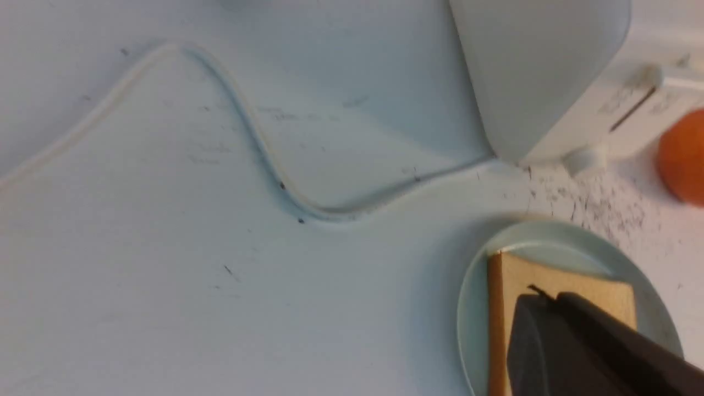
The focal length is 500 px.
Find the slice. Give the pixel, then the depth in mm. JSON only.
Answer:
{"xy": [506, 281], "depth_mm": 369}

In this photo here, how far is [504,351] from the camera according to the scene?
0.351 m

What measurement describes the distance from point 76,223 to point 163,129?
8.8cm

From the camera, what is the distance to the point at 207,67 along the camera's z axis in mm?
392

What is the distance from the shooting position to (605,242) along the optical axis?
1.338ft

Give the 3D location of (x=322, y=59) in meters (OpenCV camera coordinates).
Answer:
(-0.028, -0.124, 0.426)

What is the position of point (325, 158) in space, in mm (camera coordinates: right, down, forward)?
(-23, -36, 390)

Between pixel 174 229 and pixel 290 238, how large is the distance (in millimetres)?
79

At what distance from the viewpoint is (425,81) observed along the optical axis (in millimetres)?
448

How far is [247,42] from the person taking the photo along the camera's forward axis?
0.412 metres

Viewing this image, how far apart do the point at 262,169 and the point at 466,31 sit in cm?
21.9

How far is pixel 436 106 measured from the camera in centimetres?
44.0

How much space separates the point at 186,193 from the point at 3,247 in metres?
0.112

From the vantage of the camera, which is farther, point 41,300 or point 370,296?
point 370,296

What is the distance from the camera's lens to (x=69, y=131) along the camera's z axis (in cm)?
33.9

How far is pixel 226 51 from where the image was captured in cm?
40.3

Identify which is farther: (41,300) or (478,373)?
(478,373)

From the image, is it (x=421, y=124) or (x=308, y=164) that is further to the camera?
(x=421, y=124)
